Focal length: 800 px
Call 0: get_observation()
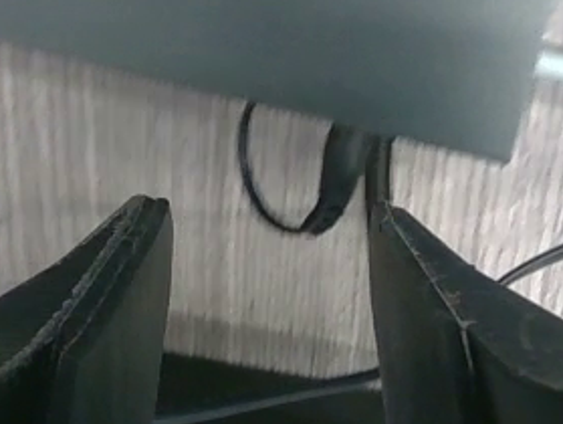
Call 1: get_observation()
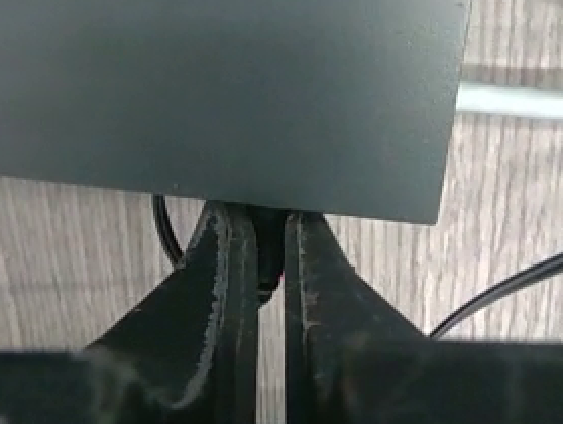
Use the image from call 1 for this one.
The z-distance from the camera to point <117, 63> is 0.123 m.
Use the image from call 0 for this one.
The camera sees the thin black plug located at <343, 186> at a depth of 0.156 m.
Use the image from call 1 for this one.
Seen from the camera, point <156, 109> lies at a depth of 0.126 m.
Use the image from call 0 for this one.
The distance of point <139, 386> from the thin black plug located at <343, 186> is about 0.058 m.
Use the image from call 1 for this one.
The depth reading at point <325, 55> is 0.122 m.
